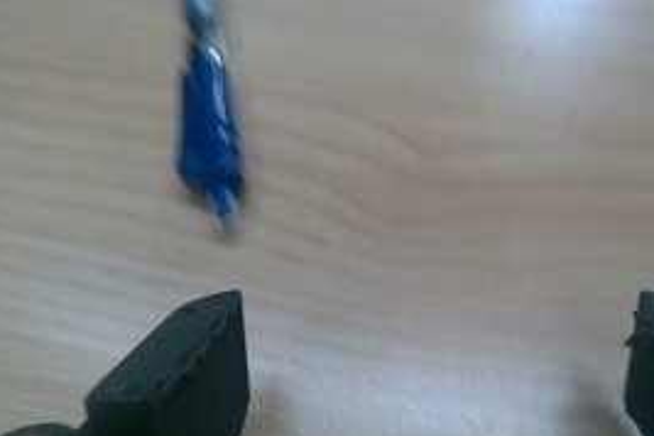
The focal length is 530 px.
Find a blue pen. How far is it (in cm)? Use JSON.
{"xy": [209, 140], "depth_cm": 13.3}
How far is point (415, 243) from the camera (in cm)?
12.9
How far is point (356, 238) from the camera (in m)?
0.130
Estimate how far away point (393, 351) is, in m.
0.116
